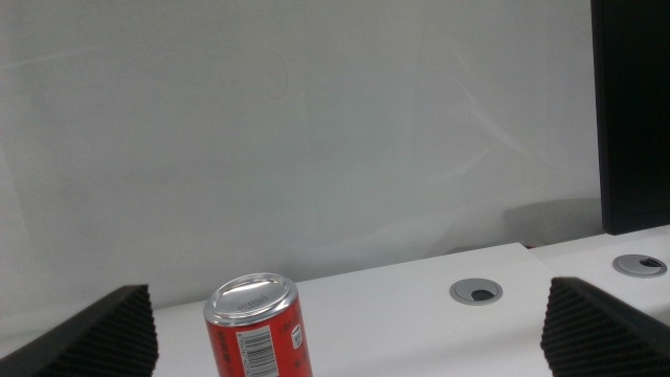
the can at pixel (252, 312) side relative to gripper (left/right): left
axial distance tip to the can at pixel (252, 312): 12.5 centimetres
